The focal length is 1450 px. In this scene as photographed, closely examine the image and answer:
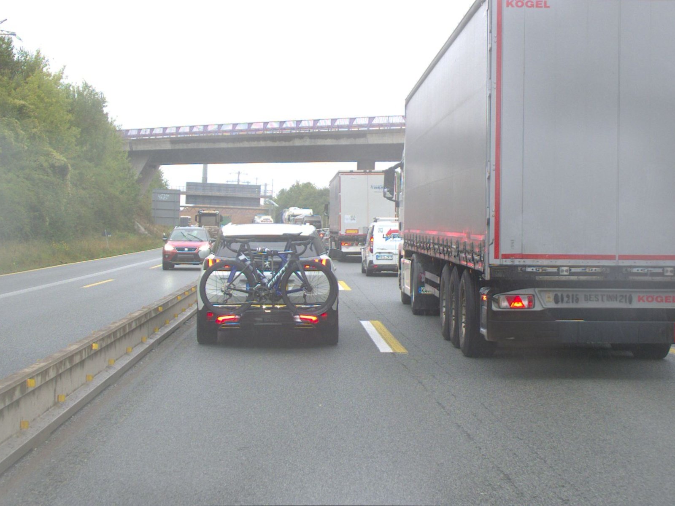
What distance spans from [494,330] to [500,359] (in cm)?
29

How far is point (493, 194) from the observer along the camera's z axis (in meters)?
14.2

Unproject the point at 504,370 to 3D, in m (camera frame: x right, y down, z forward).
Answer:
(1.63, 1.14, 14.15)

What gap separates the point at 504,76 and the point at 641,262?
88.0 inches

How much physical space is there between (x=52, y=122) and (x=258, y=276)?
6273cm

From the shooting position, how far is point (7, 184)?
61436 millimetres

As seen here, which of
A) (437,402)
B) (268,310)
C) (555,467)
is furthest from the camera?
(268,310)

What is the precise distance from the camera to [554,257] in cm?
1399

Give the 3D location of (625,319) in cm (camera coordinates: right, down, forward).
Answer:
(336, 77, 1698)

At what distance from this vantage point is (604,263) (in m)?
14.0

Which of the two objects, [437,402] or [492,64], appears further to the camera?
[492,64]

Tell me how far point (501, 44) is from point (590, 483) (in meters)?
6.12

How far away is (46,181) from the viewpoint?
6928 centimetres

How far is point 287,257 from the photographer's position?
1711 cm

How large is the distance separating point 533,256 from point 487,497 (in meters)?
6.06

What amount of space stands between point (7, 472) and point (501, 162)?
7109mm

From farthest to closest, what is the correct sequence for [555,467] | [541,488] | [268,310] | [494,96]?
[268,310] → [494,96] → [555,467] → [541,488]

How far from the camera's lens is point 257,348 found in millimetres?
17287

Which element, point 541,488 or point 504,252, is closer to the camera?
point 541,488

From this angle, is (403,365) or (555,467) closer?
(555,467)

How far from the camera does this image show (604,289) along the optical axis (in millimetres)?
17524

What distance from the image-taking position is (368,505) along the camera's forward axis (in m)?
7.95

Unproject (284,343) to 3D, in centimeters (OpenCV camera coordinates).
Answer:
(-62, 106, 1704)
